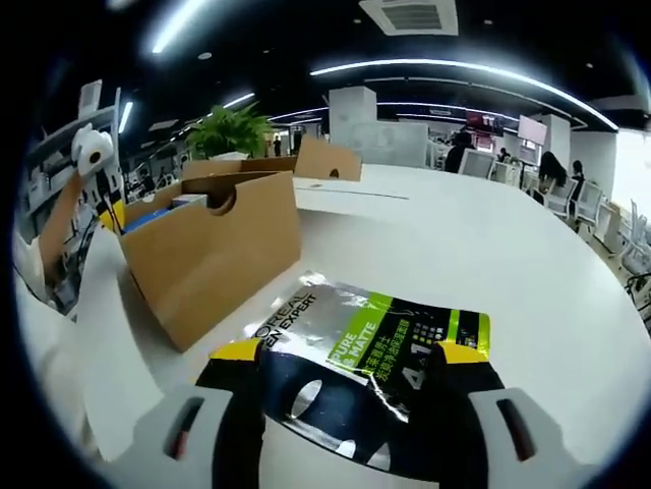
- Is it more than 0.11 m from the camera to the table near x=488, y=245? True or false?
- True
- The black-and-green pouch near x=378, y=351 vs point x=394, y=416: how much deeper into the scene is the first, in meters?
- Around 0.038 m, I think.
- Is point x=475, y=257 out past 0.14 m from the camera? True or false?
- True
